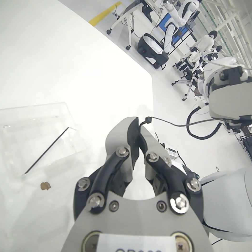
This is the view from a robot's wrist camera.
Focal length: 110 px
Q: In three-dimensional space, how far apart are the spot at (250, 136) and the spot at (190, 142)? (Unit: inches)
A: 148.6 inches
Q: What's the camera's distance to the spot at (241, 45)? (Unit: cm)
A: 367.7 centimeters
